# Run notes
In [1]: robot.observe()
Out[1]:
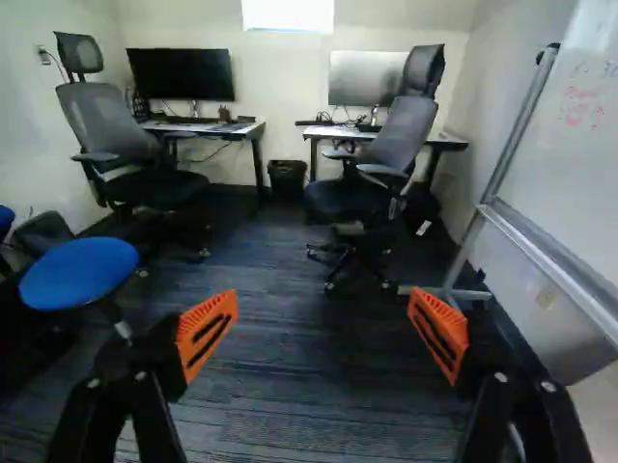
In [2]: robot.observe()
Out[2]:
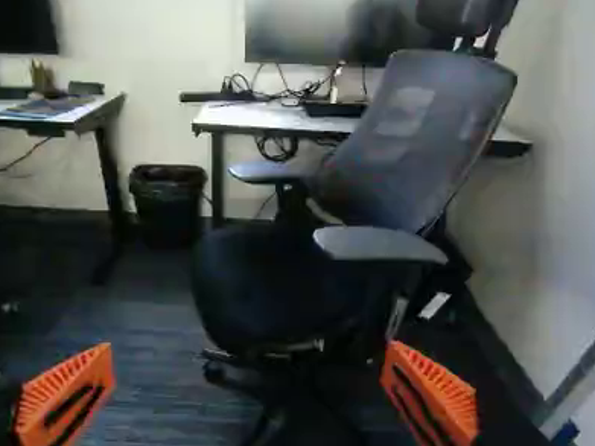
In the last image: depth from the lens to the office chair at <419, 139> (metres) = 0.9
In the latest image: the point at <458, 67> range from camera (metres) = 0.8
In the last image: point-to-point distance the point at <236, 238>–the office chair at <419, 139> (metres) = 0.5
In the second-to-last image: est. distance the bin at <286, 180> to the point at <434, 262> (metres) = 1.5
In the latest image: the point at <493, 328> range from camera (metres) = 1.6
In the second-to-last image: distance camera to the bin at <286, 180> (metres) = 2.3
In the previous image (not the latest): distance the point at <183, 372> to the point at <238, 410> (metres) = 1.0
